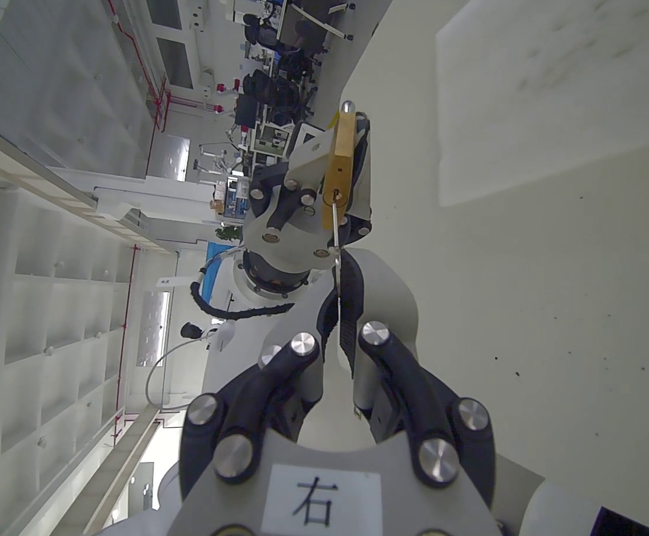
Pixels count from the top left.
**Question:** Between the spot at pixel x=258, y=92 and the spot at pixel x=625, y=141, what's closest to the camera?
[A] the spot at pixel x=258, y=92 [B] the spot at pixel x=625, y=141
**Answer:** B

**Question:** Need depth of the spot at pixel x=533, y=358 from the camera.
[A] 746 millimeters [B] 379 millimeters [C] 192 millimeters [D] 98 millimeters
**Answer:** C

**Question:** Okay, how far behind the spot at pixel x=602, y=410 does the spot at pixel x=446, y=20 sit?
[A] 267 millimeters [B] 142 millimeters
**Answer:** B

